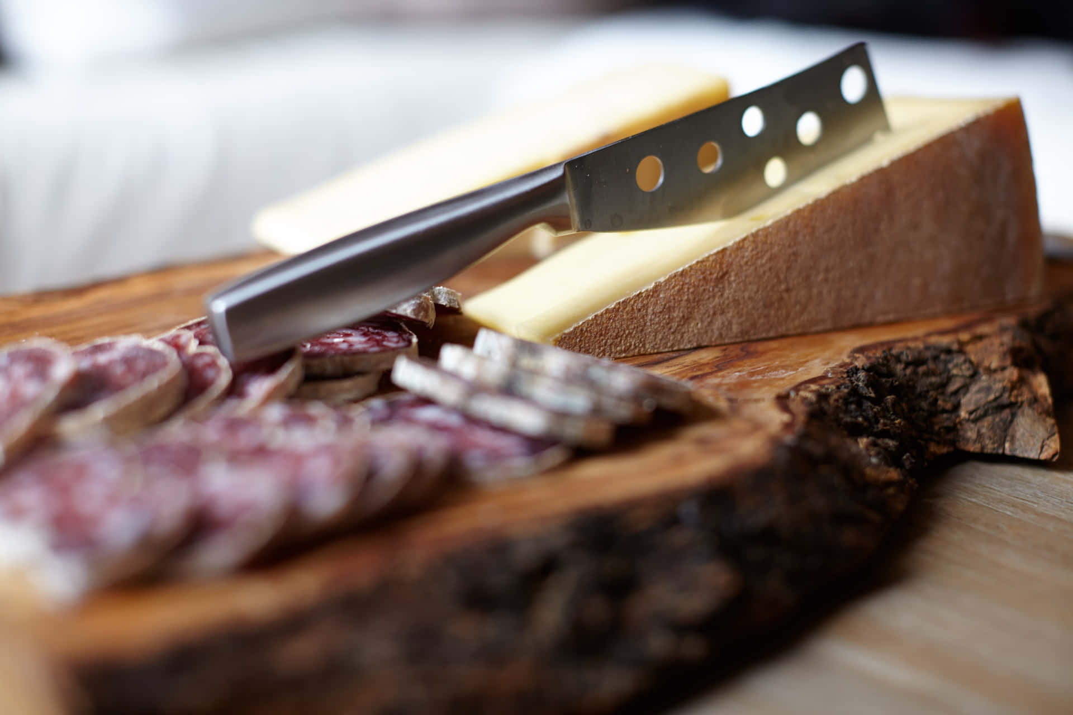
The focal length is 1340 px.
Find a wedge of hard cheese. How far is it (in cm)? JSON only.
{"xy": [807, 249], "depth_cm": 42.3}
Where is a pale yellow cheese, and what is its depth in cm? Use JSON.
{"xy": [687, 244], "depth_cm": 41.8}
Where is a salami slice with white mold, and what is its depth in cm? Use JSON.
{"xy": [499, 405], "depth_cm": 30.8}
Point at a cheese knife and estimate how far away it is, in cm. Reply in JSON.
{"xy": [564, 198], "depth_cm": 38.1}
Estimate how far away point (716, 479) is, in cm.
30.2
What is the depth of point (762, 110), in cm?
42.0
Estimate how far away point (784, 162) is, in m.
0.432
